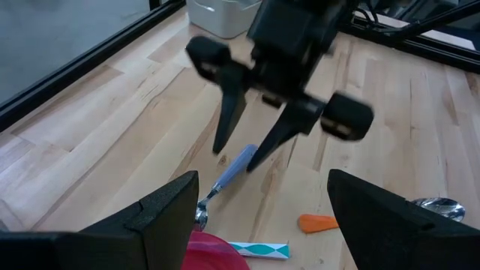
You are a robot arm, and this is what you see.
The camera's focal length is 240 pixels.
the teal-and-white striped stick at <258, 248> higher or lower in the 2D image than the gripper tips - lower
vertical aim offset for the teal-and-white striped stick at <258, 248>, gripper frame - down: 14.1 cm
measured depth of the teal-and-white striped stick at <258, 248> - 25.4 cm
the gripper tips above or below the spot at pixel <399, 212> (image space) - above
